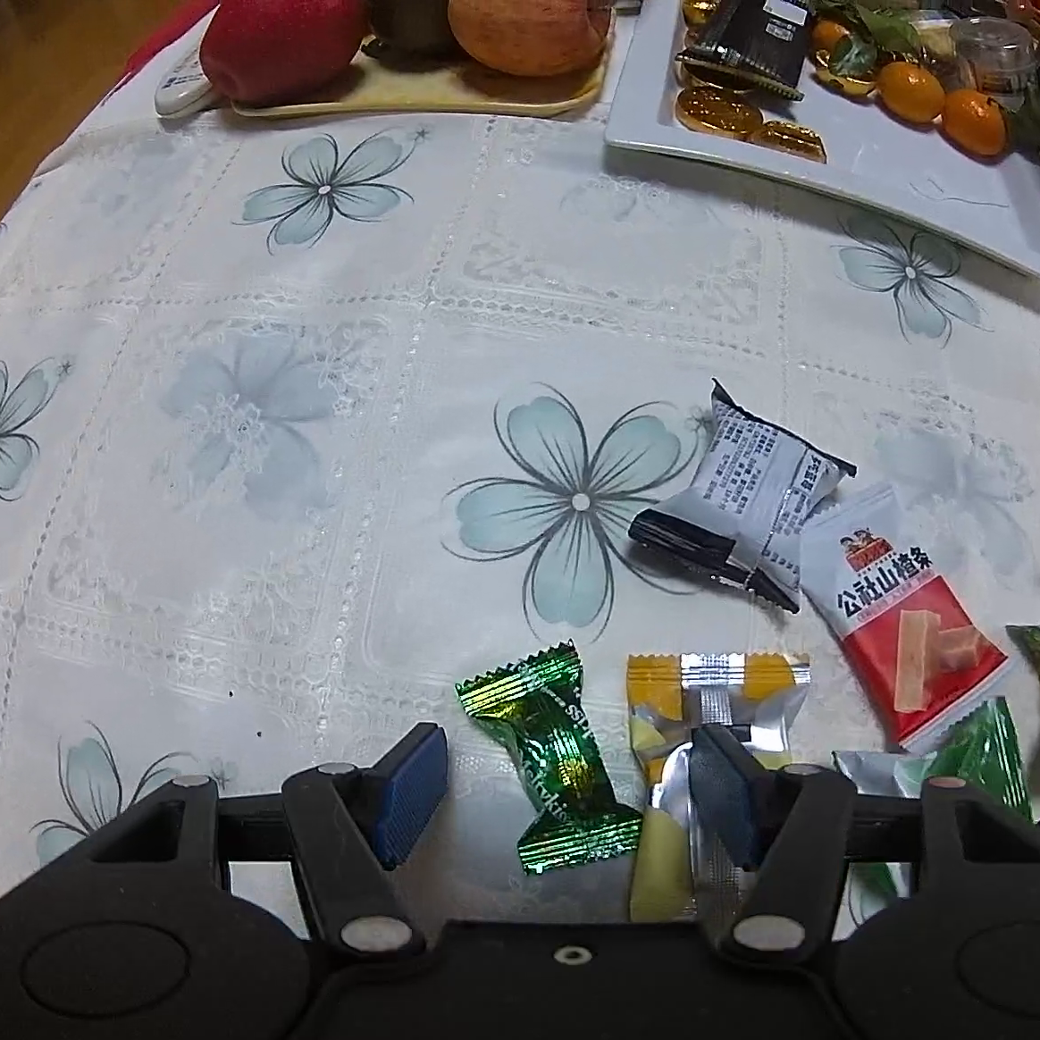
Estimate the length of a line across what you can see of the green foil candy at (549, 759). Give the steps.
True size ≈ 5.7 cm
Endpoints: (512, 662), (589, 863)
Size in pixels = sqrt((589 - 512)^2 + (863 - 662)^2) = 215 px
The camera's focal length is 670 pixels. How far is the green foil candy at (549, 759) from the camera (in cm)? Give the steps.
Depth = focal length * true size / size in pixels = 670 * 5.7 / 215 = 17.8 cm
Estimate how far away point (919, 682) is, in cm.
17.6
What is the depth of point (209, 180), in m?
0.234
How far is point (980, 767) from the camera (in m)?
0.154
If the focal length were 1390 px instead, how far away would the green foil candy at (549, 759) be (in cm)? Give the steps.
Depth = focal length * true size / size in pixels = 1390 * 5.7 / 215 = 36.9 cm
